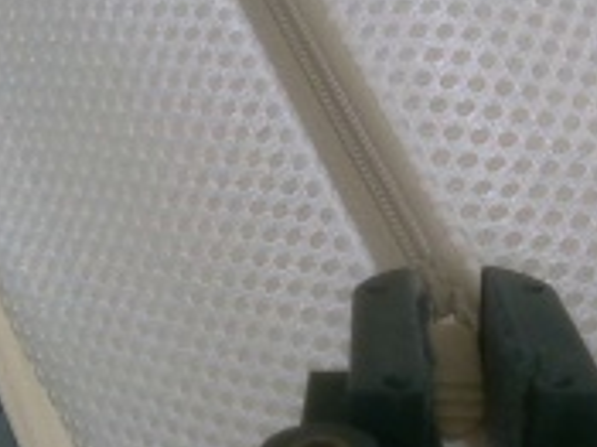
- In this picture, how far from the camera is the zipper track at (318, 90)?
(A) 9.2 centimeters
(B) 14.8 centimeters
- B
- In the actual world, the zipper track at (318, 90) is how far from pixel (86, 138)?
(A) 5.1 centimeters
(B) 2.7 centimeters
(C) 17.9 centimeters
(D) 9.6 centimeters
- A
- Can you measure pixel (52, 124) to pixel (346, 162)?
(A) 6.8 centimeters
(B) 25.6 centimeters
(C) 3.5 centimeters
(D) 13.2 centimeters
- A
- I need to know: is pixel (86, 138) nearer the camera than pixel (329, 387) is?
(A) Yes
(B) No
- B
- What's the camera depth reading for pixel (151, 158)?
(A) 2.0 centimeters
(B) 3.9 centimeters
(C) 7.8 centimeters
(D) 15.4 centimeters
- D
